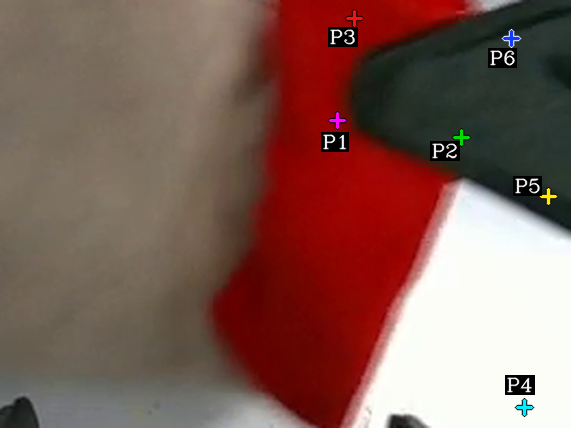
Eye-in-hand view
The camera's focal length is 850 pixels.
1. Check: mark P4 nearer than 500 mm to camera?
Yes
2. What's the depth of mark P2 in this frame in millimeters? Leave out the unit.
149
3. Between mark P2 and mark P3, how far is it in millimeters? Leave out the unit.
27
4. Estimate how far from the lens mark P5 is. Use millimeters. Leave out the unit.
147
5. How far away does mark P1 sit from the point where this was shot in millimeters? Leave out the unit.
155
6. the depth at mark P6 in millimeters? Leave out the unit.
144
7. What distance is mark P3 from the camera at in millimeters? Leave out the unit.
150
